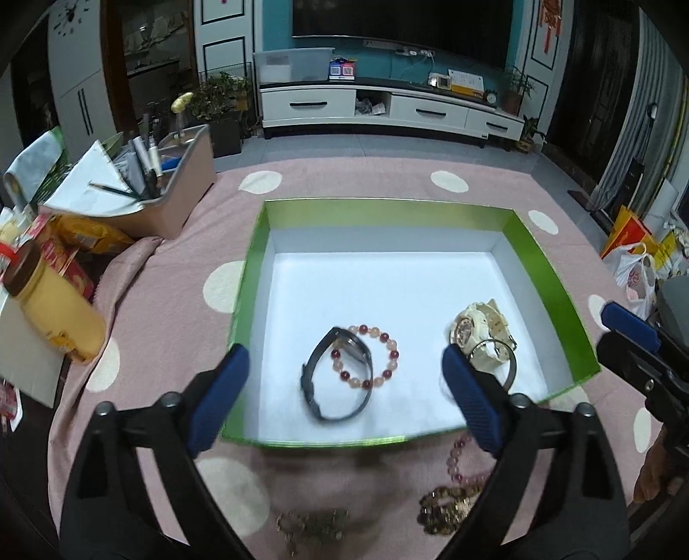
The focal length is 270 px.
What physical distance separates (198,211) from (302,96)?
4.742 feet

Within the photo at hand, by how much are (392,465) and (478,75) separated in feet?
8.052

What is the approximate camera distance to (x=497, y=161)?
1637 mm

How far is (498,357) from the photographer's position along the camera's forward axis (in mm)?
186

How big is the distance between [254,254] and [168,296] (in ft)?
0.447

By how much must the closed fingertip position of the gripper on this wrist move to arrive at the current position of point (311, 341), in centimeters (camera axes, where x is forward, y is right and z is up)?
(9.3, -2.8, -2.4)

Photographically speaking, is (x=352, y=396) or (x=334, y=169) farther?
(x=334, y=169)

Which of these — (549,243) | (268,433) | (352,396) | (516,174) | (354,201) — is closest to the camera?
(268,433)

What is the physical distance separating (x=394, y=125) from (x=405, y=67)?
1.790 feet

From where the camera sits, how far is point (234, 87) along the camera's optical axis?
1.334 metres

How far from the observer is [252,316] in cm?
19.2

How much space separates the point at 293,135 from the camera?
162.3cm

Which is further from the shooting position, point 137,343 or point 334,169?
point 334,169

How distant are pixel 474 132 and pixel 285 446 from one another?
86.08 inches

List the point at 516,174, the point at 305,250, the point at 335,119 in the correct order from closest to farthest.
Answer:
the point at 305,250 → the point at 516,174 → the point at 335,119

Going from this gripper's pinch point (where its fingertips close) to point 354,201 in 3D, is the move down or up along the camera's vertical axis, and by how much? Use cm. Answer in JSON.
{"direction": "up", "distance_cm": 10.2}

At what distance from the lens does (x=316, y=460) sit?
0.523 feet

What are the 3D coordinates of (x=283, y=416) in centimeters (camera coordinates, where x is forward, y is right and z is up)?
(18.0, -4.7, -11.1)

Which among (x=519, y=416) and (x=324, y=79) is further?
(x=324, y=79)

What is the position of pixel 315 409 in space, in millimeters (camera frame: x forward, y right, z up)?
(180, -22, -103)

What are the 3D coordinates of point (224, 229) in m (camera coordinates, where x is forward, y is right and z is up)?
(0.317, -0.156, 0.056)

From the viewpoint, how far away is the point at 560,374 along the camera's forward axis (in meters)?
0.173

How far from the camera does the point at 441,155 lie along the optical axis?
1550 mm

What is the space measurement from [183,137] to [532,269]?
1.582ft

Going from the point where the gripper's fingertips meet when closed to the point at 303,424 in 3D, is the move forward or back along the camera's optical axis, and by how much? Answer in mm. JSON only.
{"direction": "forward", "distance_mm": 46}

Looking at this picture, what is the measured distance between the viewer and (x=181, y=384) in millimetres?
186

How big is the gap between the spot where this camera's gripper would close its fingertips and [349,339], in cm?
6.5
